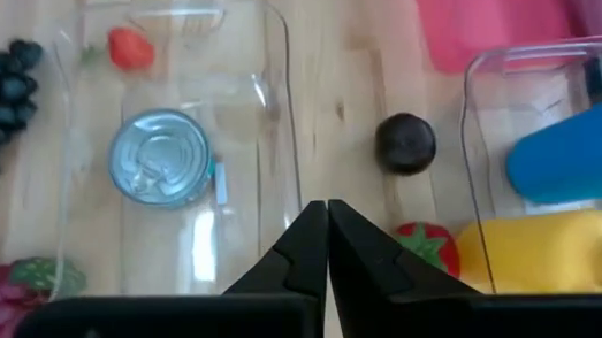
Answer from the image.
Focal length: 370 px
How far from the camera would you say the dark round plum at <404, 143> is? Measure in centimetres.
32.6
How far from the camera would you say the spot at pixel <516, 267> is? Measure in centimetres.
25.5
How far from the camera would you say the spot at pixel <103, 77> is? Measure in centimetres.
36.3
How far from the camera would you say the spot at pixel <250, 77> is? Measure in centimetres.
37.8
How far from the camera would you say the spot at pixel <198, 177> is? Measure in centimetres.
31.8
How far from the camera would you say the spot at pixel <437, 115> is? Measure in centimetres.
38.6
